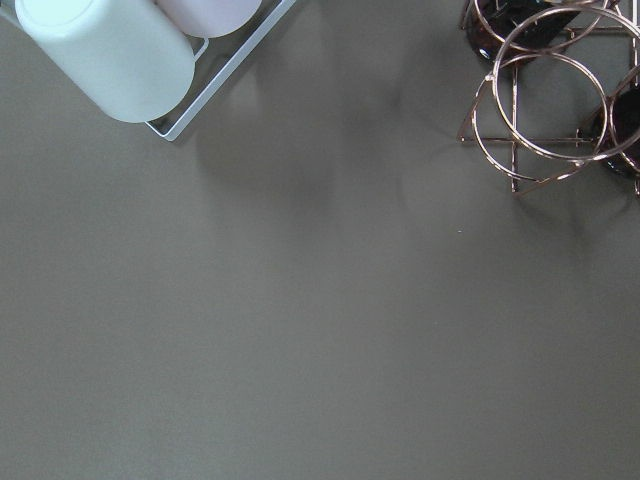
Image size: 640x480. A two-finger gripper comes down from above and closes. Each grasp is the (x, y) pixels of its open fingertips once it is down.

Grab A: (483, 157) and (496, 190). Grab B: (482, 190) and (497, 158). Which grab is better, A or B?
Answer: B

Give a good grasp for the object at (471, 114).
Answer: [[476, 189], [500, 159]]

